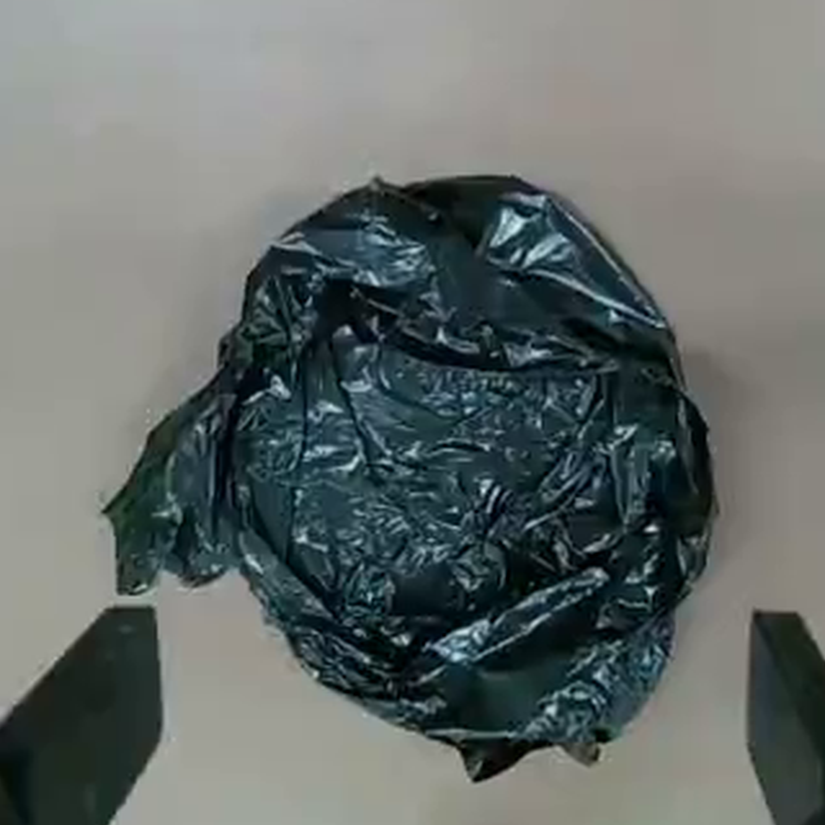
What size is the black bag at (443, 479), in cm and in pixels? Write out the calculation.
Real size ≈ 35.4 cm
Edges: (332, 687), (581, 221)
Size in pixels = sqrt((581 - 332)^2 + (687 - 221)^2) = 528 px
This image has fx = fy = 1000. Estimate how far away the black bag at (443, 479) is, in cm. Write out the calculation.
Depth = focal length * real size / size in pixels = 1000 * 35.4 / 528 = 67.0 cm
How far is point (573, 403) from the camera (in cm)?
65.1
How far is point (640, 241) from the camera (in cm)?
63.8
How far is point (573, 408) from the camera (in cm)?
65.3
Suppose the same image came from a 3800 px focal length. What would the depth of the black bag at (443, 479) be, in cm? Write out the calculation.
Depth = focal length * real size / size in pixels = 3800 * 35.4 / 528 = 254.8 cm
